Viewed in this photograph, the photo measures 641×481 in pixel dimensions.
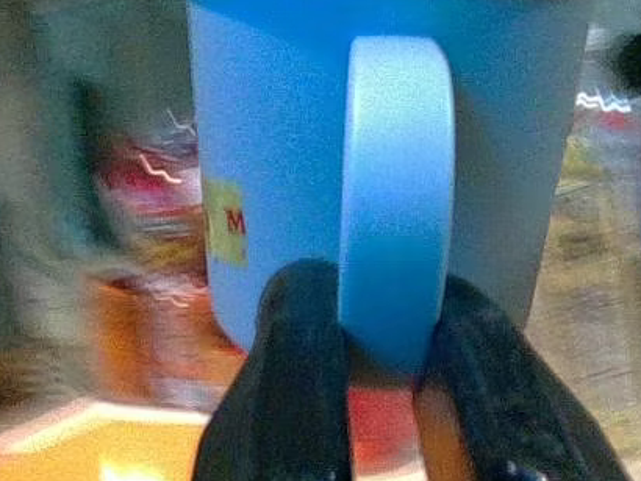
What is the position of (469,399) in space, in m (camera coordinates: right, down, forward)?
(0.016, 0.017, 0.065)

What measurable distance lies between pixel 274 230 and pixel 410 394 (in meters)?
0.039

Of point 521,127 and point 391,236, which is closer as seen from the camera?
point 391,236

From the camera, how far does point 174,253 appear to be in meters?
0.524

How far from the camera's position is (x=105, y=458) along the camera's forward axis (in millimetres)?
315

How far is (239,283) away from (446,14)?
0.207 ft

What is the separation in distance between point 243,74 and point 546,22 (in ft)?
0.161

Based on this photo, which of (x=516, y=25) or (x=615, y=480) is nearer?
(x=615, y=480)

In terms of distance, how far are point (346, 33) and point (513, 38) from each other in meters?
0.026

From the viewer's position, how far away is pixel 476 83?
96 mm

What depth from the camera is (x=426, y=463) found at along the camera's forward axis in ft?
0.249

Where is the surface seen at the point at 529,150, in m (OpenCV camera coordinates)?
(0.036, -0.015, 0.108)

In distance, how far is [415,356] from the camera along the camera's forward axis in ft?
0.260

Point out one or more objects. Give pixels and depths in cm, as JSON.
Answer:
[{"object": "blue mug", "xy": [294, 121], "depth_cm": 10.1}]

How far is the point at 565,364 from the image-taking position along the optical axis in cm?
35.6

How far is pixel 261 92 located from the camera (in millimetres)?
105

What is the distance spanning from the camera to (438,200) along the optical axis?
7.5 centimetres
